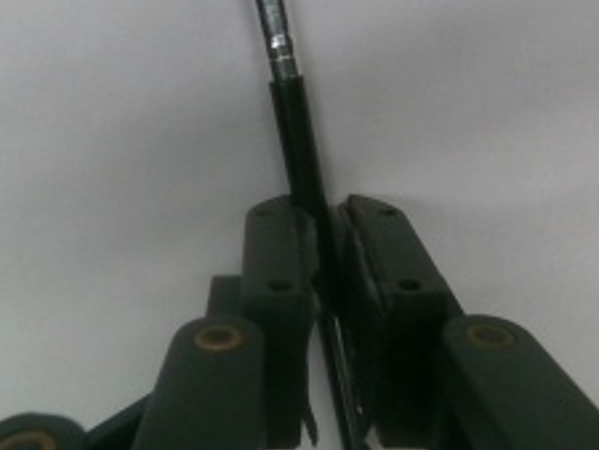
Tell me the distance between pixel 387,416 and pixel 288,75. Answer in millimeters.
Looks like 55 millimeters.

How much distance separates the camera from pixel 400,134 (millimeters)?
It's 102 millimeters away.

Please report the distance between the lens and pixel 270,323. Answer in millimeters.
That's 70 millimeters.

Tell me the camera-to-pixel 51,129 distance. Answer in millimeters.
I'd estimate 98 millimeters.

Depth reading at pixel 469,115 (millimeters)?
I'd estimate 102 millimeters.

